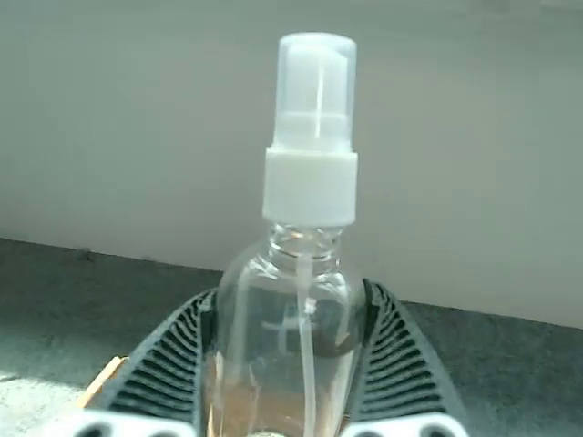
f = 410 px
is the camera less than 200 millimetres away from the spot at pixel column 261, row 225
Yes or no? No.
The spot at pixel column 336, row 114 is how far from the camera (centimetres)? About 10.3 centimetres.
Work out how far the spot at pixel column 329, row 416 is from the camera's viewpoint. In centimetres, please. About 11.1 centimetres.
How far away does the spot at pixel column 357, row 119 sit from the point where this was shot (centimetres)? About 28.3 centimetres.
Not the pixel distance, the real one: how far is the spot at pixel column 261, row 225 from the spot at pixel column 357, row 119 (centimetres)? About 11.7 centimetres.
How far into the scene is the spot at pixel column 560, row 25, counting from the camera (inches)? About 9.2 inches.
